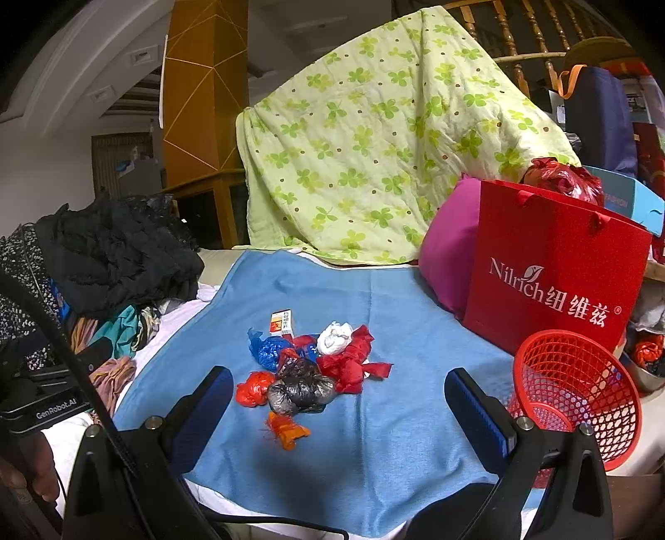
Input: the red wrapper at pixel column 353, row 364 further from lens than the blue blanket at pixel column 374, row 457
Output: yes
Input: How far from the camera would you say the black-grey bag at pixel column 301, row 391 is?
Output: about 36.5cm
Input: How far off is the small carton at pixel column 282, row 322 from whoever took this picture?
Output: about 55.3cm
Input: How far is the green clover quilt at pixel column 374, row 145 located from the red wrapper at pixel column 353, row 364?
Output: about 99.7cm
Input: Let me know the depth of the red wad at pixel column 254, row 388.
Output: about 37.5cm
